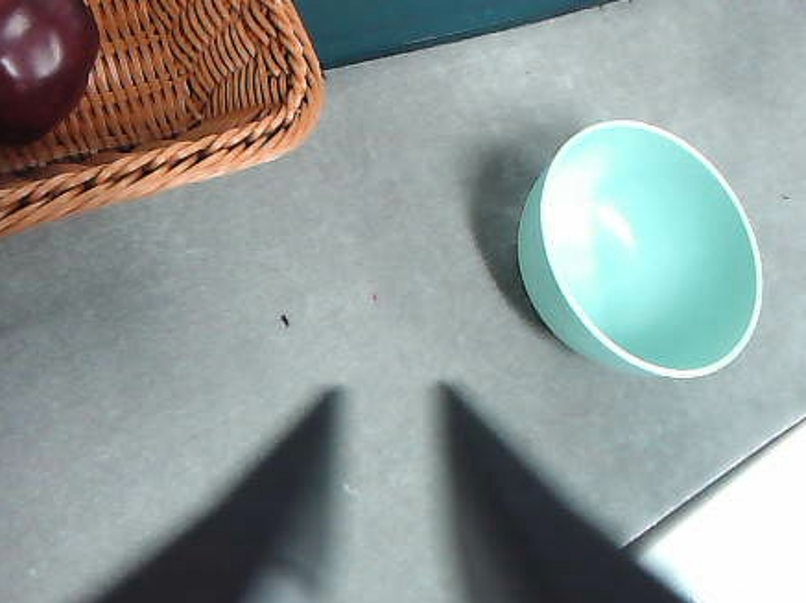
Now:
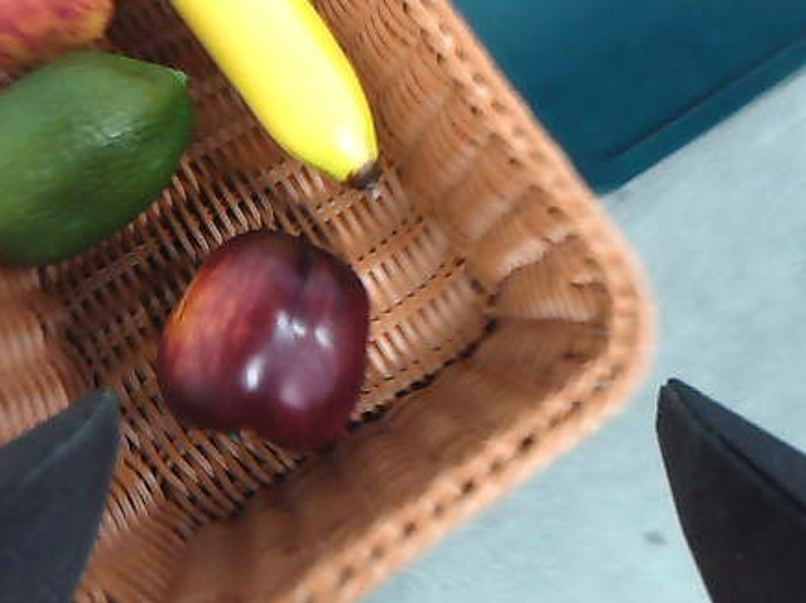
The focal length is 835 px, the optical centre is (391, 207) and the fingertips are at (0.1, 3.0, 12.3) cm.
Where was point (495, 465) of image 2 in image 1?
[169, 161]
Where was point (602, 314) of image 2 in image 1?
[286, 94]
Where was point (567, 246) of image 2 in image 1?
[274, 43]
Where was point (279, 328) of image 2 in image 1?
[20, 8]
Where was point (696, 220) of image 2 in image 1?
[373, 109]
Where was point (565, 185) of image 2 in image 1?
out of view
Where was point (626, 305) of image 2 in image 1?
[306, 87]
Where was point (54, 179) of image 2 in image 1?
out of view
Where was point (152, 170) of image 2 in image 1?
out of view
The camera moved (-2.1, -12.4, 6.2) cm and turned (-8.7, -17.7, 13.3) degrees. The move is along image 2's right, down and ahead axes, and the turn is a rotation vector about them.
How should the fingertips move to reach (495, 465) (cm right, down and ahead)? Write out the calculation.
In image 1: (169, 161)
Lens distortion: small
Corrected for the turn = (169, 161) rotated by (8.7, 17.7, -13.3) degrees = (410, 58)
Parallax in y = 58 - 465 = -407 px
Pixels from centre = 58 - 207 = -149 px
Depth = (focal length * move down - pixels from centre * move ahead) / parallax = (835 * (-12.4) - (-149) * 6.2) / (-407) = (-10354 - (-923.8)) / (-407) = -9430.2 / (-407) = 23.2 cm
Right of the camera = (x - centre x) * depth / focal length = (495 - 391) * 23.2 / 835 = 2.9 cm
Down from the camera = (y - centre y) * depth / focal length = (465 - 207) * 23.2 / 835 = 7.2 cm
Offset = (right, down, depth) - fingertips = (2.9, 7.2, 23.2) - (0.1, 3.0, 12.3) = (2.8, 4.2, 10.9) cm
Is that point where the fingertips would close? no
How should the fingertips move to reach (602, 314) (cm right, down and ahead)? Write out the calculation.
In image 1: (286, 94)
Lens distortion: small
Corrected for the turn = (286, 94) rotated by (8.7, 17.7, -13.3) degrees = (506, -42)
Parallax in y = -42 - 314 = -356 px
Pixels from centre = -42 - 207 = -249 px
Depth = (focal length * move down - pixels from centre * move ahead) / parallax = (835 * (-12.4) - (-249) * 6.2) / (-356) = (-10354 - (-1543.8)) / (-356) = -8810.2 / (-356) = 24.7 cm
Right of the camera = (x - centre x) * depth / focal length = (602 - 391) * 24.7 / 835 = 6.2 cm
Down from the camera = (y - centre y) * depth / focal length = (314 - 207) * 24.7 / 835 = 3.2 cm
Offset = (right, down, depth) - fingertips = (6.2, 3.2, 24.7) - (0.1, 3.0, 12.3) = (6.1, 0.2, 12.4) cm
Is that point where the fingertips would close? no
